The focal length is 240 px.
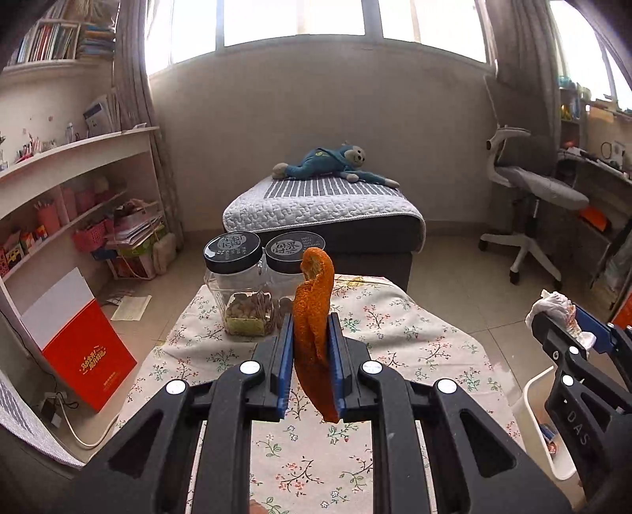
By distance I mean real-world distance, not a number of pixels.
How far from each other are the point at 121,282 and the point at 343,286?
48.86 inches

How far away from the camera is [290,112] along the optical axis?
100.9 centimetres

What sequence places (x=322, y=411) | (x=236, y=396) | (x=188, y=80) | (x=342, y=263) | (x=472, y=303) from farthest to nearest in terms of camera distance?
1. (x=188, y=80)
2. (x=472, y=303)
3. (x=342, y=263)
4. (x=322, y=411)
5. (x=236, y=396)

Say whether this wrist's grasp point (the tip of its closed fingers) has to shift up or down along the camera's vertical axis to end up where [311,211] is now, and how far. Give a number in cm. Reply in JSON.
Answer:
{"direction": "up", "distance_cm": 16.6}

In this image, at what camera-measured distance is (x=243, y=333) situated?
16.08 inches

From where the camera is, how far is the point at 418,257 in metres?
1.110

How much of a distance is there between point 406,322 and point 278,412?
0.395 metres

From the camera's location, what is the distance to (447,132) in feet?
3.313

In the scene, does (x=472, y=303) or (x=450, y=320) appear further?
(x=472, y=303)

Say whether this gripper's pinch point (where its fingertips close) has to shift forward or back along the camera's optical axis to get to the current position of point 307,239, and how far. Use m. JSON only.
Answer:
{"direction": "forward", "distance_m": 0.250}

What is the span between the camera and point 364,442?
24.2 cm

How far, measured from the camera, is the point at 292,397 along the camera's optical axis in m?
0.309

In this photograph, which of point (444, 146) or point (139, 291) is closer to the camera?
point (139, 291)

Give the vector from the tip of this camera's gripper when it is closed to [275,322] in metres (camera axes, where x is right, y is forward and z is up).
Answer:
(-0.064, 0.289, -0.073)

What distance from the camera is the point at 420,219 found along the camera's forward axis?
0.601 metres

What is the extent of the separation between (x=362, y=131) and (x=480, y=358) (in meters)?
1.087

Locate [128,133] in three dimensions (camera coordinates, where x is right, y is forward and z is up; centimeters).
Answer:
(-77.6, 70.5, 54.6)

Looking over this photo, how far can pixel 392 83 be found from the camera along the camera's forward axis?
0.908 metres

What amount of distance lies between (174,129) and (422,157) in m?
1.328

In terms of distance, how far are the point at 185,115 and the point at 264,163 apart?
0.532 meters

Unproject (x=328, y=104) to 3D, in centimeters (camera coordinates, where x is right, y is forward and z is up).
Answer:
(8.4, 98.6, 74.8)

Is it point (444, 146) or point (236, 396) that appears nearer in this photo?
point (236, 396)

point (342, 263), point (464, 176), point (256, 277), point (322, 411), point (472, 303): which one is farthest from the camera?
point (464, 176)

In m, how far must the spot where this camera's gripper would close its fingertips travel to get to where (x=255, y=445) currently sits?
0.241

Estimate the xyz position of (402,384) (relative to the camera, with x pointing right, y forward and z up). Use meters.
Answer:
(0.029, 0.067, -0.039)

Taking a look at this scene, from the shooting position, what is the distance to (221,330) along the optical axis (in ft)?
1.393

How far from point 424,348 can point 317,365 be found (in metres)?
0.341
